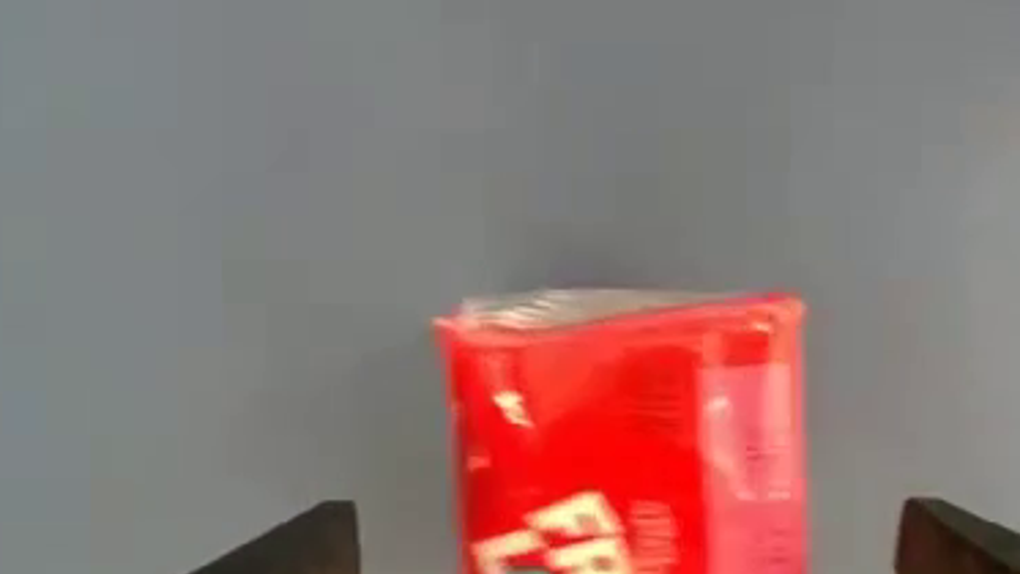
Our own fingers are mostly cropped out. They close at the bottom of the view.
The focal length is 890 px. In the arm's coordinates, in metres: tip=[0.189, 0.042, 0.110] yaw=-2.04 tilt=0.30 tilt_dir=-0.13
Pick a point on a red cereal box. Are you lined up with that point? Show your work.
Red cereal box: pixel (622, 389)
Spot straight below the gripper: (647, 549)
Gap right in the image ≈ -0.003 m
Gap up in the image ≈ 0.020 m
Image right, in the arm's axes = (cos(yaw), sin(yaw)) = (cos(-2.04), sin(-2.04)) = (-0.452, -0.892)
Image up, in the arm's axes = (-sin(yaw), cos(yaw)) = (0.892, -0.452)
Move = gap right * image right + gap up * image up = -0.003 * (-0.452, -0.892) + 0.020 * (0.892, -0.452) = (0.019, -0.006) m
Target = tip + move = (0.189, 0.042) + (0.019, -0.006) = (0.208, 0.036) m
Distance to move = sqrt(0.019^2 + (-0.006)^2) = 0.01992 m
Lined up (within 0.02 m)? 0.01992 < 0.02, so yes
